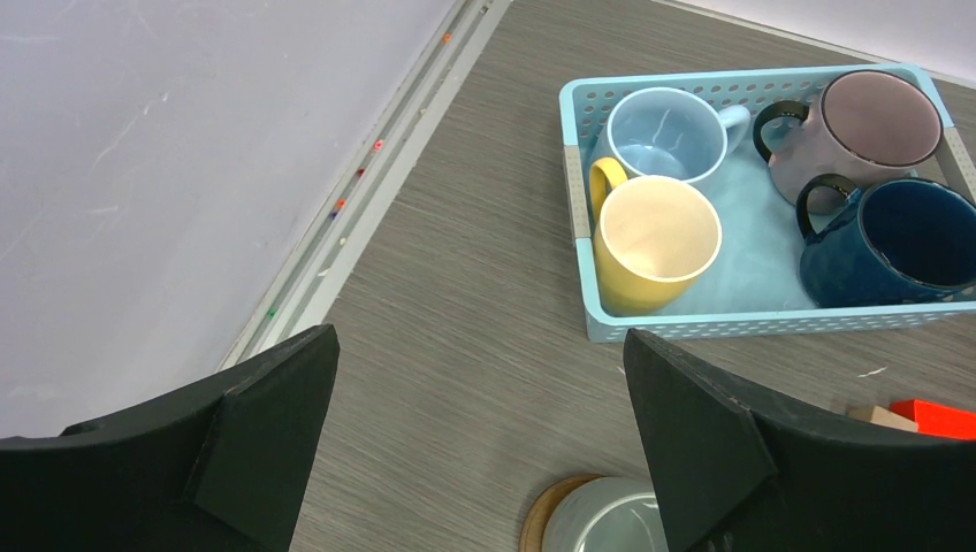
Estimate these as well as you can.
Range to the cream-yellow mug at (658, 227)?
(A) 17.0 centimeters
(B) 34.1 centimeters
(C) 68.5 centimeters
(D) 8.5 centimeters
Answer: (B)
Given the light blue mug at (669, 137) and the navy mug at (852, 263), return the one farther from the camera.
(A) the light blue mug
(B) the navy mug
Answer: (A)
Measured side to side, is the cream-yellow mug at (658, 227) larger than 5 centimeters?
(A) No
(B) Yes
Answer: (B)
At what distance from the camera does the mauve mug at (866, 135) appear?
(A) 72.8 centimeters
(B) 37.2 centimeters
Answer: (B)
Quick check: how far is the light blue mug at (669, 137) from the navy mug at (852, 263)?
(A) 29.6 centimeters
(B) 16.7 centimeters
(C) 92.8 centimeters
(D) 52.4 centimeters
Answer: (B)
